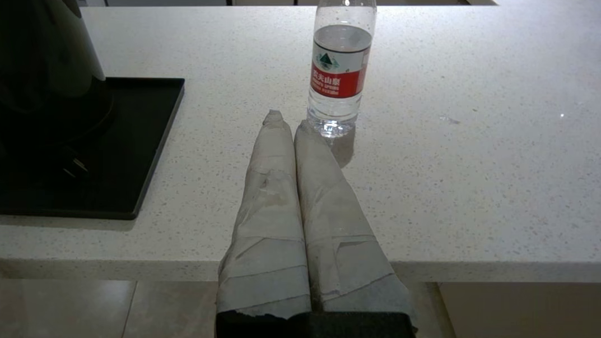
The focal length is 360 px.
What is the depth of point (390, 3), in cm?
135.5
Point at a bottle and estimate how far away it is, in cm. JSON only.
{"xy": [345, 17], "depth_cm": 34.8}
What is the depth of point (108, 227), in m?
0.360
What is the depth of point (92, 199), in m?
0.377
